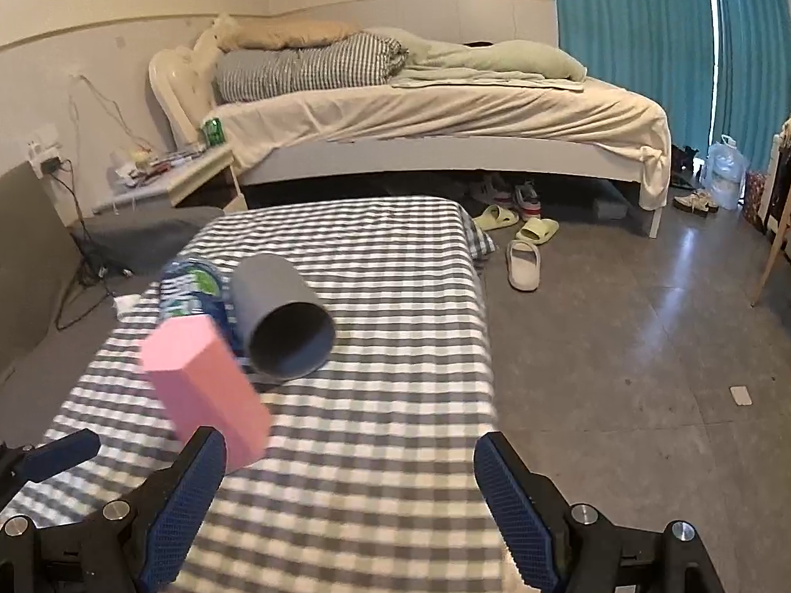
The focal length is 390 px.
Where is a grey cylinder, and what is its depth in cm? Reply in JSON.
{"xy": [284, 323], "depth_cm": 34.4}
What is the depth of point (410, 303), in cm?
35.4
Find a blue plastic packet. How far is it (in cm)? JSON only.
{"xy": [190, 287], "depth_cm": 31.3}
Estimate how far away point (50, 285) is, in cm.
84.1
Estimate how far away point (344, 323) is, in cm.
34.6
